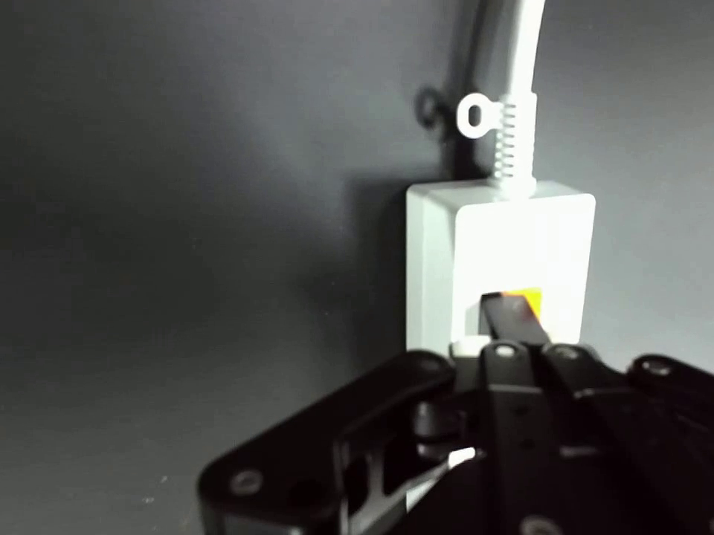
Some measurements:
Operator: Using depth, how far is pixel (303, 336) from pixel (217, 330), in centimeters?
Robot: I'd say 2.8 cm.
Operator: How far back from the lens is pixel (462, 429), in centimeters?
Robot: It's 12.2 cm away.
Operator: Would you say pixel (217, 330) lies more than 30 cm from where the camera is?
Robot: No.
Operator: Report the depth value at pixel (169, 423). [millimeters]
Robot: 185 mm from the camera.
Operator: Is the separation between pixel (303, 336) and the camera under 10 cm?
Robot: No.
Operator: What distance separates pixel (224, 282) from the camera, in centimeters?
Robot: Pixel (224, 282) sits about 17.5 cm away.
